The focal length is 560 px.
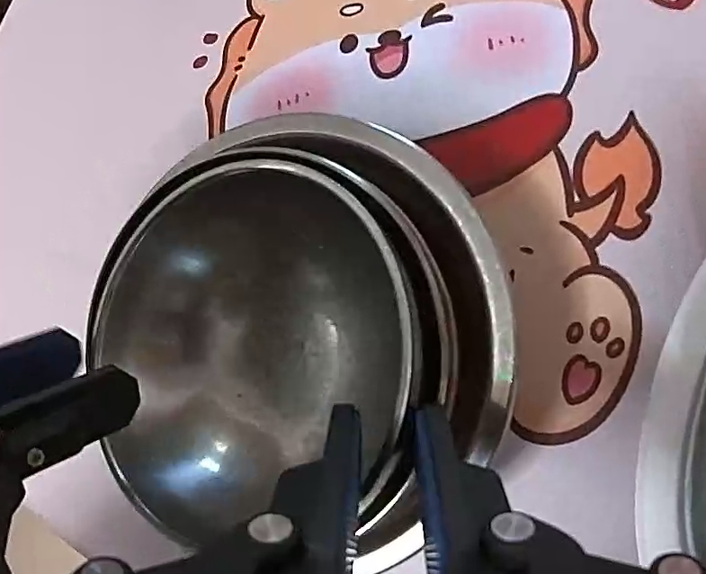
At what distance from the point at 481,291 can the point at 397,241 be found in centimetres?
2.7

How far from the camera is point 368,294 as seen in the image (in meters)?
0.137

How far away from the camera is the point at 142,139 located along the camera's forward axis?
0.270 meters

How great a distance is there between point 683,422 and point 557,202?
0.091 meters

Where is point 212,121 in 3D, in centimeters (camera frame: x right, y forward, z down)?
(-6.9, 25.4, -8.0)

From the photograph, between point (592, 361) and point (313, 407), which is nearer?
point (313, 407)

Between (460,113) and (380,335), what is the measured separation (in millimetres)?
116

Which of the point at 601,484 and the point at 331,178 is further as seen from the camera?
the point at 601,484

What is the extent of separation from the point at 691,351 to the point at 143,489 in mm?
174

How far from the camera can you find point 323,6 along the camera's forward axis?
0.790 ft

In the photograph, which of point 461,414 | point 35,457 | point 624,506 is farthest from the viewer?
point 624,506

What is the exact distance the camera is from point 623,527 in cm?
16.5

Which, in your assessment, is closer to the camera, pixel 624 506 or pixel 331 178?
pixel 331 178

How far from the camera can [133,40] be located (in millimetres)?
288

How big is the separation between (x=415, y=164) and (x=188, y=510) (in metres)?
0.120

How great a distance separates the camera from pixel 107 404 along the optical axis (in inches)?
5.44

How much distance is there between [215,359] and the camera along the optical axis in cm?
16.0

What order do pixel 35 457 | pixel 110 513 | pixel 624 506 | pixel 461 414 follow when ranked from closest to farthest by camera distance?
pixel 35 457
pixel 461 414
pixel 624 506
pixel 110 513

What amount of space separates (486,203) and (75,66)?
0.918 feet

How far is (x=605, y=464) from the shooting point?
172mm

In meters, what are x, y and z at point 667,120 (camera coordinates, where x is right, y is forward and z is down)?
(0.120, 0.178, -0.064)

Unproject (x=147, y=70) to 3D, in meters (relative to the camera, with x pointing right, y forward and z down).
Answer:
(-0.118, 0.278, -0.121)

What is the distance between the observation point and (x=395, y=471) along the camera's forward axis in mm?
124
